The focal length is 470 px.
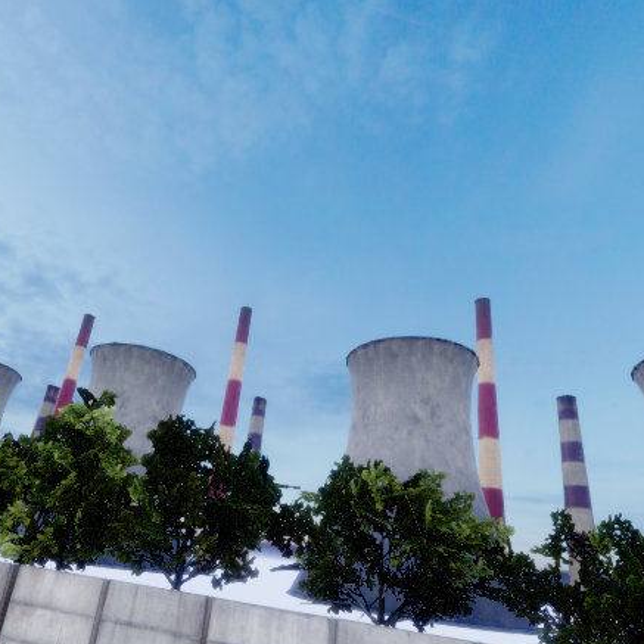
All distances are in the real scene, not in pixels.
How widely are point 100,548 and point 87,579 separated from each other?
482cm

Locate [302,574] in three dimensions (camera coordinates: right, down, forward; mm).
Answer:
(-3269, 40960, 71578)

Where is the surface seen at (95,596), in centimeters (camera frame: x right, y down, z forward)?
(-597, 726, 1100)

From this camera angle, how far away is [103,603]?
35.6 feet

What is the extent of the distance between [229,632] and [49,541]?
956 cm

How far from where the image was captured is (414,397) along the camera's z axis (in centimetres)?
8124

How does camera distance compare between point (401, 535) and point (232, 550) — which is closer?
point (401, 535)

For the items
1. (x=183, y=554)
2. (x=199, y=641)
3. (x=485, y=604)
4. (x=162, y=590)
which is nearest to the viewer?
(x=199, y=641)

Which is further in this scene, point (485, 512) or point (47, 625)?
point (485, 512)

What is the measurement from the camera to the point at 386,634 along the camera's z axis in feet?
31.6

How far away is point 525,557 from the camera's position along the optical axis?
14719mm

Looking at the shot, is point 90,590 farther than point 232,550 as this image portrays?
No

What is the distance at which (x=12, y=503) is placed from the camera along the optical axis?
16.4m

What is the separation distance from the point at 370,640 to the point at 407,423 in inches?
2800

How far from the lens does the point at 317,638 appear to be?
9745 mm

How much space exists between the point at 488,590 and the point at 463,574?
1.78m

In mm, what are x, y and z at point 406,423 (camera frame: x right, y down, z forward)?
(13410, 17611, 78821)

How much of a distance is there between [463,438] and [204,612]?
7593cm

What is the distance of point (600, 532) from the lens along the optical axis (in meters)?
13.7

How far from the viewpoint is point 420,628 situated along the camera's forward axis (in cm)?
1411

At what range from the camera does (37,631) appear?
10.8m

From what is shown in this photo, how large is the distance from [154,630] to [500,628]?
64464 mm

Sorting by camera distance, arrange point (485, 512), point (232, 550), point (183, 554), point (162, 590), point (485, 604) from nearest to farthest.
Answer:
point (162, 590) < point (183, 554) < point (232, 550) < point (485, 604) < point (485, 512)
